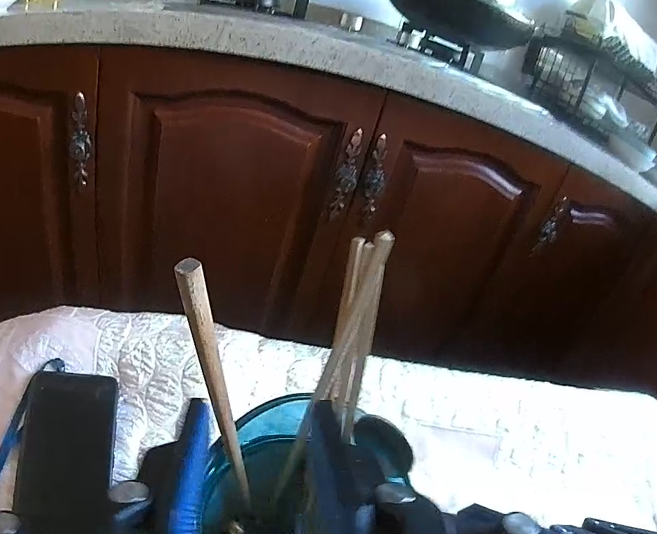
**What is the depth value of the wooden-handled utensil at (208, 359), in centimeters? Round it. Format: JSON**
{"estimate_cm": 15}

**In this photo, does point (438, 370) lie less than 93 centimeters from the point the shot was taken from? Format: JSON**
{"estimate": true}

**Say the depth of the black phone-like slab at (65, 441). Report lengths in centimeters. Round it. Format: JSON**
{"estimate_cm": 25}

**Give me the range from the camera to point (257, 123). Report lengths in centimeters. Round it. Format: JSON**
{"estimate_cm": 58}

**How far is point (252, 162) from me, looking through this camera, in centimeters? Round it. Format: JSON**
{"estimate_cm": 61}

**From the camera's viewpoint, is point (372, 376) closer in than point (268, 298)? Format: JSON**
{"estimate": true}

